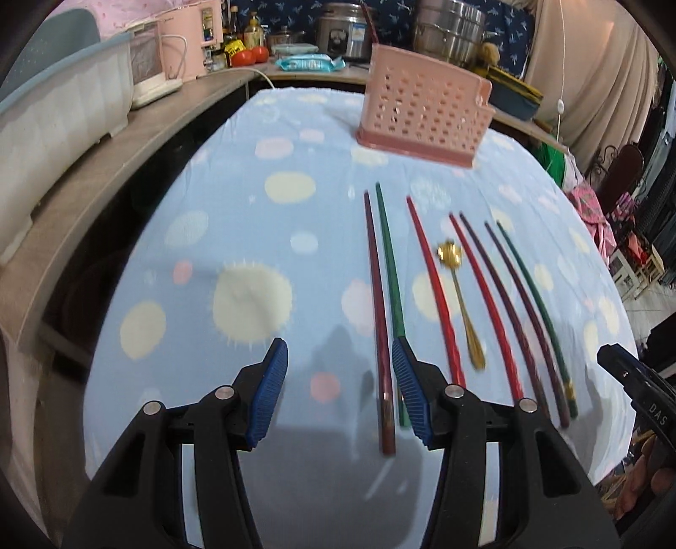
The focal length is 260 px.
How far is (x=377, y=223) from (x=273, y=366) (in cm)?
17.7

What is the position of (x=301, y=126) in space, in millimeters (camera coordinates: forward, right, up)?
(340, -55, 219)

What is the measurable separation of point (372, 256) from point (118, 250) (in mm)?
567

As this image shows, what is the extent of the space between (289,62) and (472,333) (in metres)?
0.799

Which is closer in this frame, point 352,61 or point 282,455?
point 282,455

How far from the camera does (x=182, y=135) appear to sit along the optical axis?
40.4cm

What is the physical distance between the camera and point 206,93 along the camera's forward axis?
1.180 ft

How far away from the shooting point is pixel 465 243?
9.45 inches

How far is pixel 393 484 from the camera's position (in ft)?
0.387

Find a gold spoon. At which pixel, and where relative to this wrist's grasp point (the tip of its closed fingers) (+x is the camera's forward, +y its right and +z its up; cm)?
[462,304], offset (6.8, 10.4, 0.9)

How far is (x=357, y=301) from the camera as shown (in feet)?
0.627

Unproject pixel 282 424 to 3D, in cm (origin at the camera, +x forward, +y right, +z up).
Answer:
(13.6, -3.4, -9.1)

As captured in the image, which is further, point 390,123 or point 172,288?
point 390,123

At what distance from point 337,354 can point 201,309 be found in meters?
0.104

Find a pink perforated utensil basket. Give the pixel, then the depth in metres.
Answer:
(424, 112), 0.277 metres

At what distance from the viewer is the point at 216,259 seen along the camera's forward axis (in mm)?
196

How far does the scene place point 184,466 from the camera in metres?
0.108

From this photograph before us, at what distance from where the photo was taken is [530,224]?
28.0 centimetres

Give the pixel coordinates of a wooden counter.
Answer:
(85, 178)

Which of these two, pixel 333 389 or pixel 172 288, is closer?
pixel 333 389
